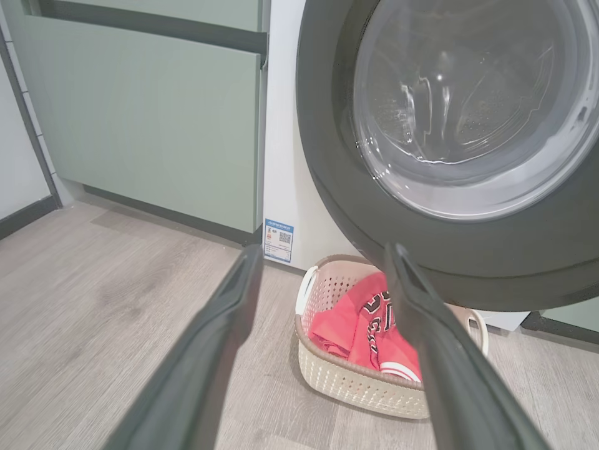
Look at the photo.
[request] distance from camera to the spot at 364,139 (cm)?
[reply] approximately 51.4 cm
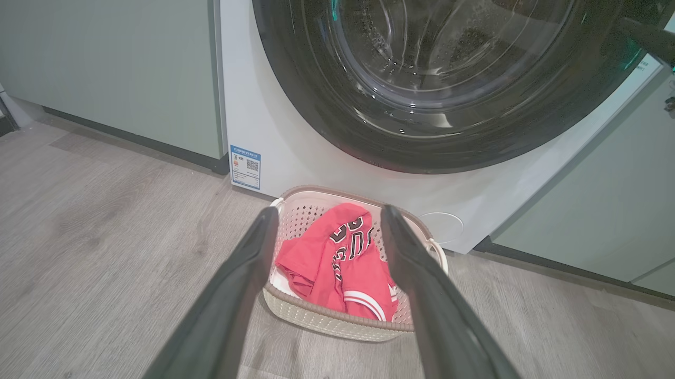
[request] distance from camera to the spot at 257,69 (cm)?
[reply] approximately 41.9 cm
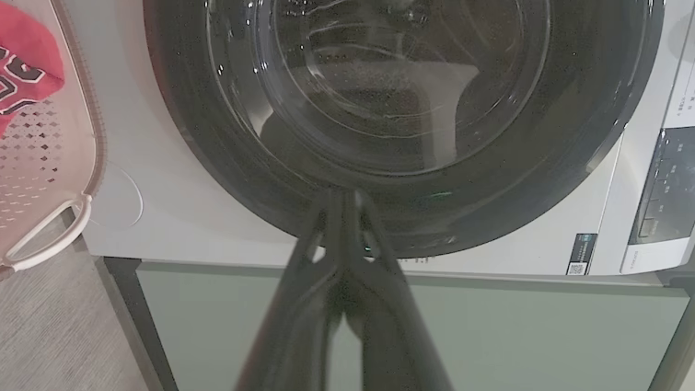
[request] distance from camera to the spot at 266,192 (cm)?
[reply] approximately 53.3 cm
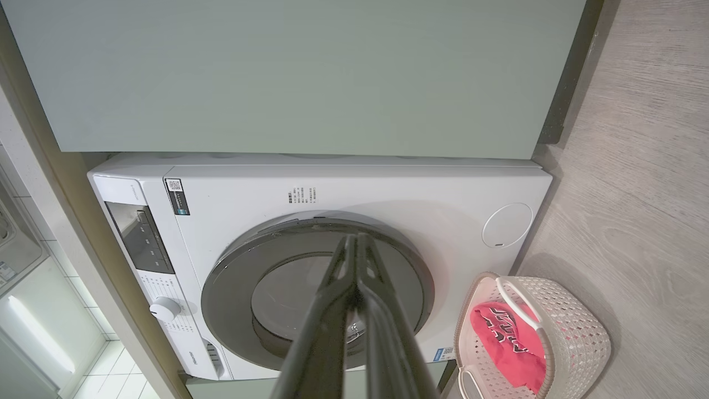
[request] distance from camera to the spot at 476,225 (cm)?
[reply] approximately 56.4 cm
